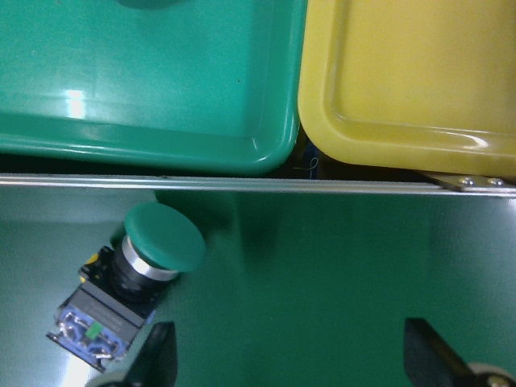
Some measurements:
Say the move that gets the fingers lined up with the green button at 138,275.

Left: 6.5 centimeters, then up: 2.1 centimeters

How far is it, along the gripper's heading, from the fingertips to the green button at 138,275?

0.6 centimeters

